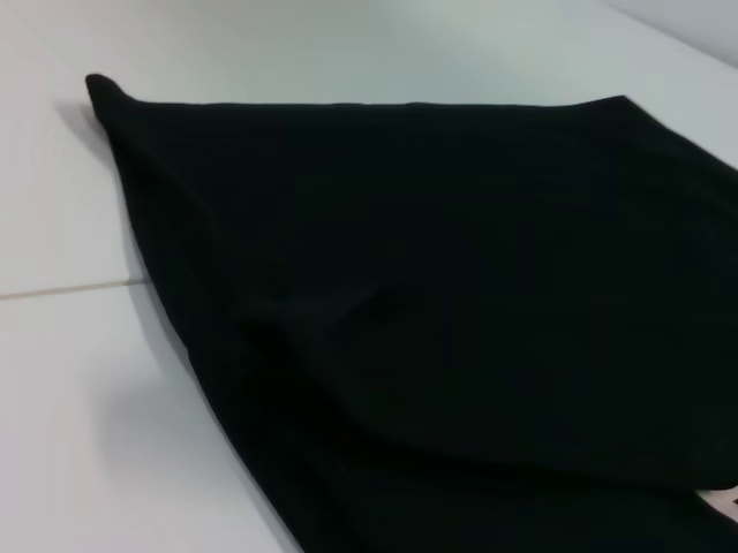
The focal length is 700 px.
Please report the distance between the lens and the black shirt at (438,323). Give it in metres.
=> Its depth is about 0.342 m.
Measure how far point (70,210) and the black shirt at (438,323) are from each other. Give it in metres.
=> I get 0.193 m.
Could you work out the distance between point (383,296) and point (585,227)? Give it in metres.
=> Straight line: 0.177 m.
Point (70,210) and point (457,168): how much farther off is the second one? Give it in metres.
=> My estimate is 0.127 m.
